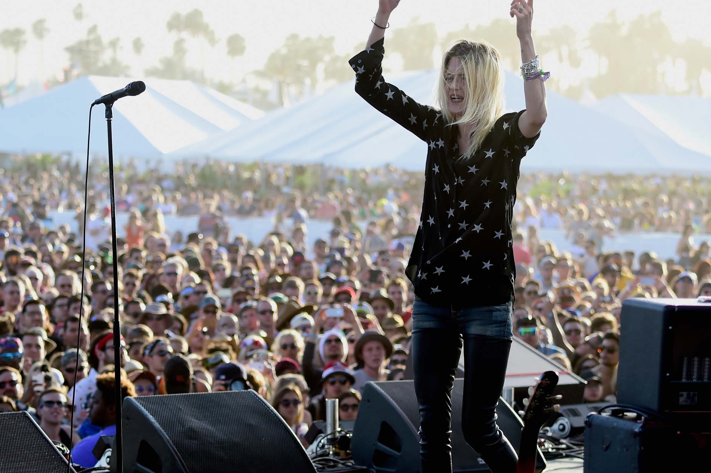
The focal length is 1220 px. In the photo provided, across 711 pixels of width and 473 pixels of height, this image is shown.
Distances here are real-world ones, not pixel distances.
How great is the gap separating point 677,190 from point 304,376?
3146 cm

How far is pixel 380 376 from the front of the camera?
932 centimetres

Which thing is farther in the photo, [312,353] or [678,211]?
[678,211]

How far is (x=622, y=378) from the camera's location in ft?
11.5

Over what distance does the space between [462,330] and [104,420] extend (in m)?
3.68

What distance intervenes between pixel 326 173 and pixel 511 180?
27.2 meters

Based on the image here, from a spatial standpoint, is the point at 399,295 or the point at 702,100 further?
the point at 702,100

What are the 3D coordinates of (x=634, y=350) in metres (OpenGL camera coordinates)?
(0.79, -0.32, -3.46)

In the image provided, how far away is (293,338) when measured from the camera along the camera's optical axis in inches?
391

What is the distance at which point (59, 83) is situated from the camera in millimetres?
78529

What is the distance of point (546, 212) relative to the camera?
84.0ft

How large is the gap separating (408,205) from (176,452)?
2489cm

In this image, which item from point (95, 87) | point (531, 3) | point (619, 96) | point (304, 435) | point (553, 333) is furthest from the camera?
point (619, 96)

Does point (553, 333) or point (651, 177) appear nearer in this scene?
point (553, 333)

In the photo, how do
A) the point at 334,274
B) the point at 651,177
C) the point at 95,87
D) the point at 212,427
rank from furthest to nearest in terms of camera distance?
the point at 651,177 > the point at 95,87 > the point at 334,274 > the point at 212,427

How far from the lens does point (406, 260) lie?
674 inches

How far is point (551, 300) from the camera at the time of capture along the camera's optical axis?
40.9 feet

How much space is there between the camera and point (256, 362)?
947 centimetres

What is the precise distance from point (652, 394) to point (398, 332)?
764cm

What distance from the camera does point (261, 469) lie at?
18.1 ft

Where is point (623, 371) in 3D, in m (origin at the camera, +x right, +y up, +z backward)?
(0.77, -0.39, -3.52)

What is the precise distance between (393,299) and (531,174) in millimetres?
33982

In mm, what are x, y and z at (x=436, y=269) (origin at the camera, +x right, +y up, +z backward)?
(246, -101, -3739)
